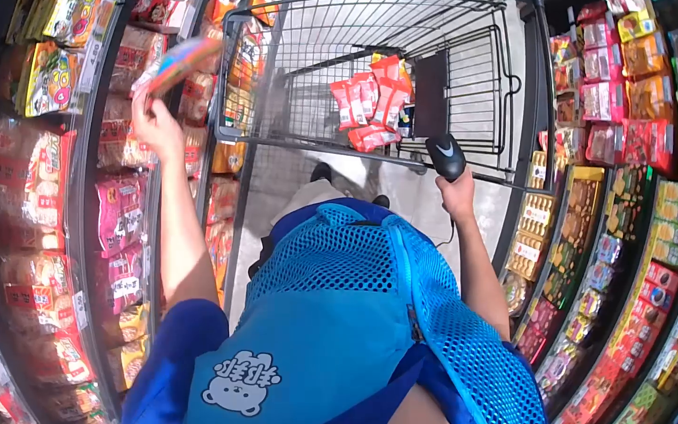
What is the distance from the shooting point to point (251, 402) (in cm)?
16.2

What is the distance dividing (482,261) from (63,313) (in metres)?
0.76

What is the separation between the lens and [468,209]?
527mm

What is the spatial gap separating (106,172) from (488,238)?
5.544 ft

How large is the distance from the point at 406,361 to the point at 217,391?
139 mm

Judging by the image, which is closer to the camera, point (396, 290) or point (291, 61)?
point (396, 290)

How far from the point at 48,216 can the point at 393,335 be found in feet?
1.68

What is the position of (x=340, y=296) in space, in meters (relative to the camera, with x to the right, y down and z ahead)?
(0.003, 0.078, 0.260)

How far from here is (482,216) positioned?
147.2 cm

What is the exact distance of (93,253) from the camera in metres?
0.40

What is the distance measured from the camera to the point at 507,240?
1365 millimetres

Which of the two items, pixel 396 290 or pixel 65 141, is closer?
pixel 396 290

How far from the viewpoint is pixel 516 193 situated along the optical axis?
52.75 inches

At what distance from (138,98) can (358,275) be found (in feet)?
1.32

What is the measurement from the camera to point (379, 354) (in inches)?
8.02

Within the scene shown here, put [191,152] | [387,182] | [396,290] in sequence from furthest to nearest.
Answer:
[387,182], [191,152], [396,290]

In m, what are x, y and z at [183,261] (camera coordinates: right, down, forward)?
(-0.220, 0.076, 0.370)

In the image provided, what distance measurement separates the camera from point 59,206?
0.30 metres

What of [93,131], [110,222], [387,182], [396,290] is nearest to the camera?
[396,290]

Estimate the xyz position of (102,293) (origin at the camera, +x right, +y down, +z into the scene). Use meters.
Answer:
(-0.510, 0.202, 0.462)

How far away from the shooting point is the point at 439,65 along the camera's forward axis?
0.73 meters

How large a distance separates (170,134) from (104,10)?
259 mm
